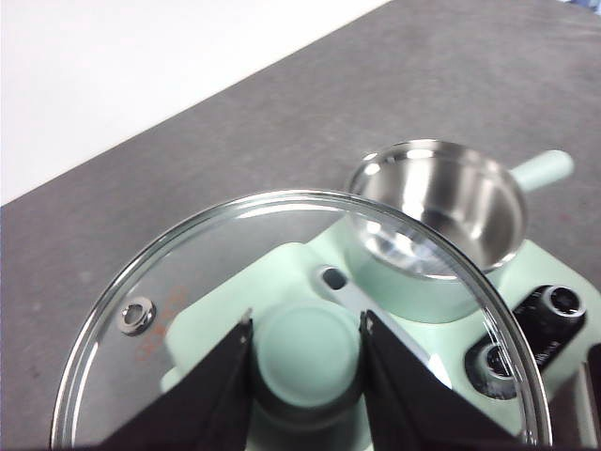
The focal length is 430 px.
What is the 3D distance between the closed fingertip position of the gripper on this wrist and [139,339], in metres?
0.07

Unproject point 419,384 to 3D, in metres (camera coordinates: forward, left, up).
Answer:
(0.082, -0.021, -0.030)

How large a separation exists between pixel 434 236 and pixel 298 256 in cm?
5.5

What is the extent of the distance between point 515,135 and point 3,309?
708 millimetres

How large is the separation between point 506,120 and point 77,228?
62.8 centimetres

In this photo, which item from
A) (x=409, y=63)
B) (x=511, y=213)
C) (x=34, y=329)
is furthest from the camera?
(x=409, y=63)

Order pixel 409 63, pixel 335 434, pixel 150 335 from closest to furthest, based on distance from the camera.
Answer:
pixel 335 434 → pixel 150 335 → pixel 409 63

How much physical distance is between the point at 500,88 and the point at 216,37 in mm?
455

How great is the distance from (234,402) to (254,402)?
0.042ft

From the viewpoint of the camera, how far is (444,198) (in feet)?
1.43

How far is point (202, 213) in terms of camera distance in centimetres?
17.5

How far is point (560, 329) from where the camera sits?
0.38 meters

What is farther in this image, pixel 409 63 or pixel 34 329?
pixel 409 63

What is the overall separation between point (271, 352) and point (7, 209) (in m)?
0.65

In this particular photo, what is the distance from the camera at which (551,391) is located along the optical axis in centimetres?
35.6

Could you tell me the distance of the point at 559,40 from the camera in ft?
2.46

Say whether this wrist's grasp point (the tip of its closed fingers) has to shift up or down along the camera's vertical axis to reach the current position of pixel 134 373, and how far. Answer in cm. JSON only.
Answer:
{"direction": "down", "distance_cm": 2.0}

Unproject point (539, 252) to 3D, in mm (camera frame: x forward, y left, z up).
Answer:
(436, -236, -27)

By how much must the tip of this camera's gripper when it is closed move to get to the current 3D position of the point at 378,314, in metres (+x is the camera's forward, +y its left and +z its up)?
(0.179, -0.050, -0.033)

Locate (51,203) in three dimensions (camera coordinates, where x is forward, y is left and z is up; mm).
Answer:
(604, 361, 32)

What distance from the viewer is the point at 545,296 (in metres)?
0.39

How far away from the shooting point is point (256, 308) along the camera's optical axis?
16.0 cm

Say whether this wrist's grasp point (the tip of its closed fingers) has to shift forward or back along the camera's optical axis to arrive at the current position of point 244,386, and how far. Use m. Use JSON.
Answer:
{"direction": "back", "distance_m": 0.020}

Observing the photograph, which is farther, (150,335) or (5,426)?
(5,426)

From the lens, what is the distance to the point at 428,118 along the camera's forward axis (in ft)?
2.15

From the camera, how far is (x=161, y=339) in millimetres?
150

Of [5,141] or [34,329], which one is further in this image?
[5,141]
